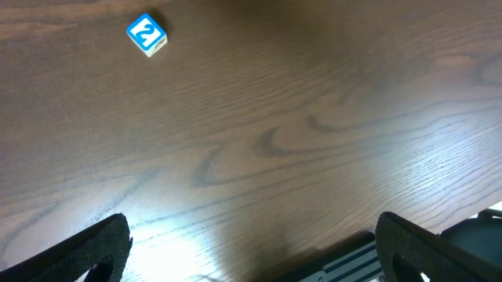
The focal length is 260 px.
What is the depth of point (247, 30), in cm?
32.4
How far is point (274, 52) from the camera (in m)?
0.34
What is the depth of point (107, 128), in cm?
29.3
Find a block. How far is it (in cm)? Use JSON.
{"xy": [147, 34], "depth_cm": 26.7}
